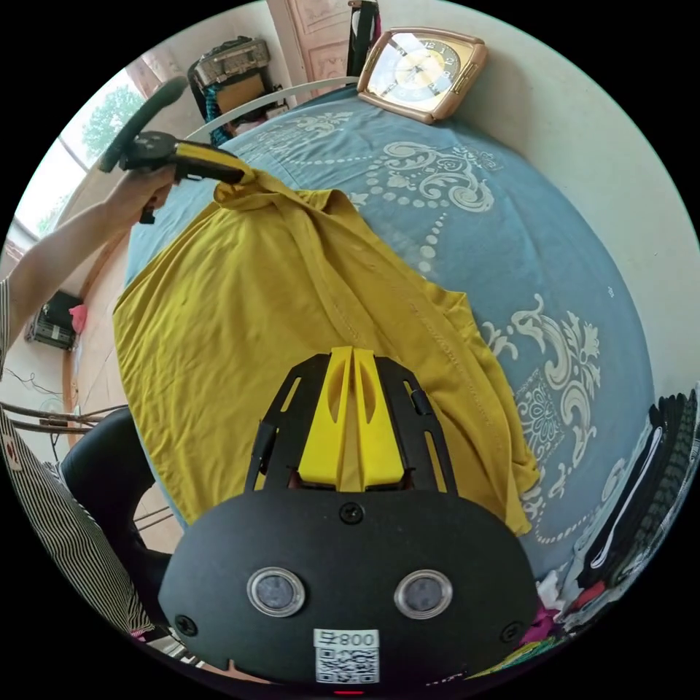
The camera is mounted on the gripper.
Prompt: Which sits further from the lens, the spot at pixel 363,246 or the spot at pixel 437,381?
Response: the spot at pixel 363,246

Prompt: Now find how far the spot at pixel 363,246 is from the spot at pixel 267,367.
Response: approximately 17.6 cm

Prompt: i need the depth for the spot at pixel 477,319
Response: approximately 20.7 cm

